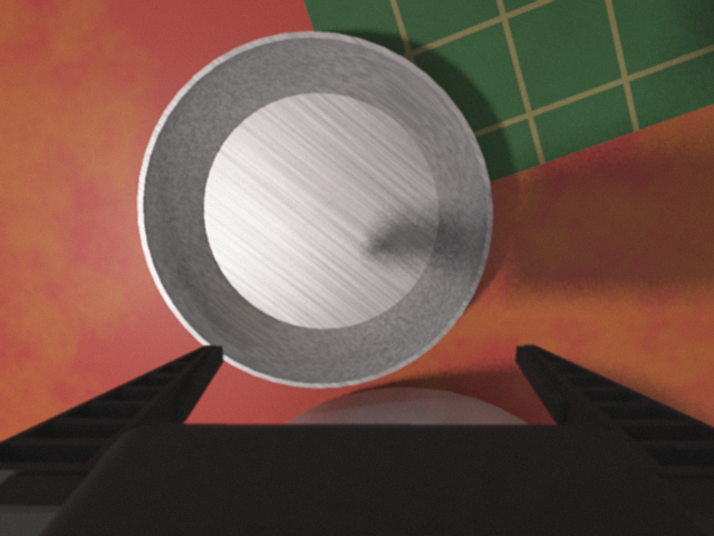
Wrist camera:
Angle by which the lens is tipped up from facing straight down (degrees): 14
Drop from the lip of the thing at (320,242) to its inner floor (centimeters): 2.1
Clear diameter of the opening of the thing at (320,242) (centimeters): 11.5
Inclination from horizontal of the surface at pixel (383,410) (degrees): 83
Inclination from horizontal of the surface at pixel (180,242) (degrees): 52
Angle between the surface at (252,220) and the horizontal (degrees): 0
